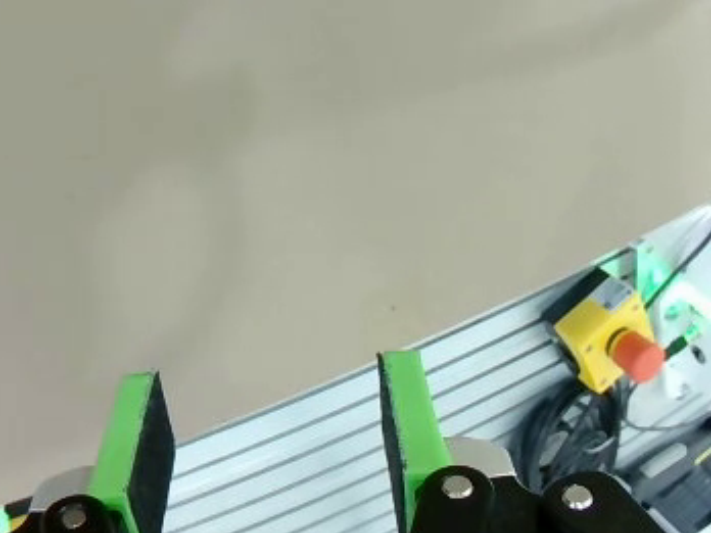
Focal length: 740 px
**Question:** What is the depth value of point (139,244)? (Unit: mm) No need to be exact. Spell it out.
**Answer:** Three hundred twenty-four millimetres.

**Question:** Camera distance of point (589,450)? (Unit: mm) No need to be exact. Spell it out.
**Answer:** Seven hundred forty-eight millimetres.

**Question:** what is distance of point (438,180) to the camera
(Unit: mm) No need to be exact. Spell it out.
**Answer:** Three hundred seventy-nine millimetres.

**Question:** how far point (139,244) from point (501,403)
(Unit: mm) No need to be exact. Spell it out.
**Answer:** Four hundred sixty millimetres.

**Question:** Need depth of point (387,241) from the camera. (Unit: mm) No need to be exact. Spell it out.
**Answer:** Three hundred eighty-one millimetres.

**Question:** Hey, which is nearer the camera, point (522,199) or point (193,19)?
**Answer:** Point (193,19).

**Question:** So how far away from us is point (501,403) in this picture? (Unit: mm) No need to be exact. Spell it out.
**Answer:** Six hundred ninety-three millimetres.

